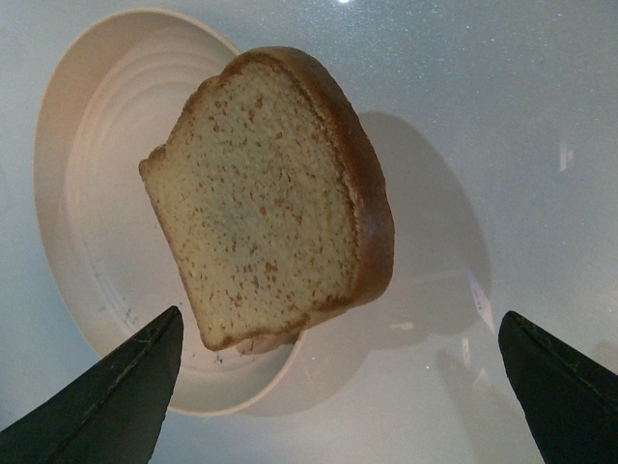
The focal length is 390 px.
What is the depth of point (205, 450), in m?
0.27
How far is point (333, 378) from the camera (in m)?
0.21
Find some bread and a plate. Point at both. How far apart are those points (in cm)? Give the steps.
Bread: at (261, 204), depth ≈ 14.4 cm
Plate: at (87, 146), depth ≈ 25.1 cm
Gap in the image plane ≈ 13.6 cm
Depth gap = 25.1 − 14.4 = 10.7 cm
Total distance = √(gap in the image plane² + depth gap²) = √(13.6² + 10.7²) = 17.3 cm
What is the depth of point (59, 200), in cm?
25.7
